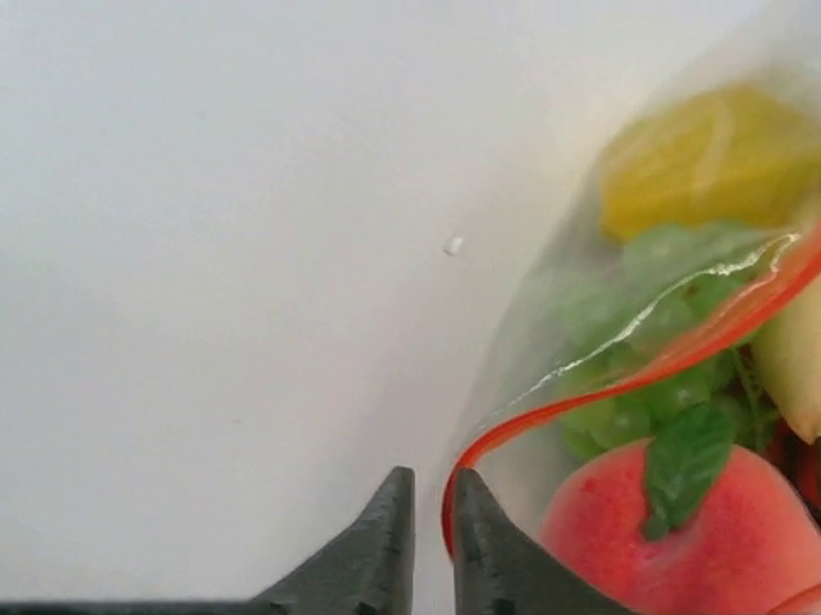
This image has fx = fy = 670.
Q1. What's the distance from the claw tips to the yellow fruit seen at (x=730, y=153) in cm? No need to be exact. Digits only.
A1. 13

